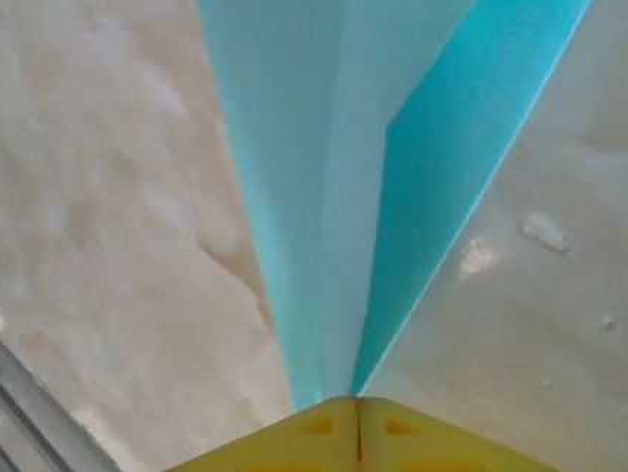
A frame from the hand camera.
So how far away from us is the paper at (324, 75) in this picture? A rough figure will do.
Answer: 10 cm.
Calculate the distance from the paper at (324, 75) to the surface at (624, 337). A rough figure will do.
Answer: 6 cm.
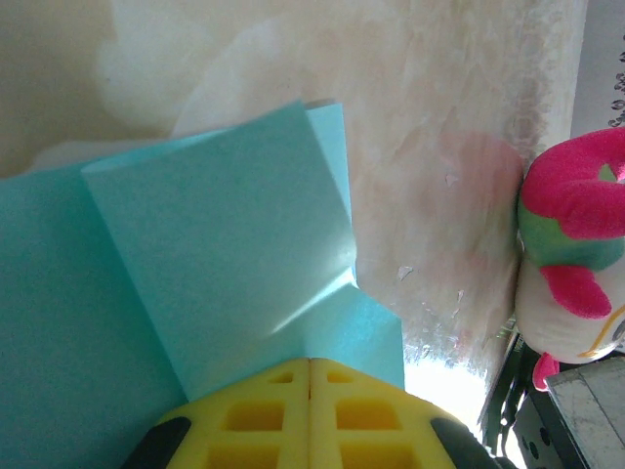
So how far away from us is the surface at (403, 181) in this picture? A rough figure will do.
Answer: 13 cm.
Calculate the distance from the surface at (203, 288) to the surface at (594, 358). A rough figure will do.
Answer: 35 cm.
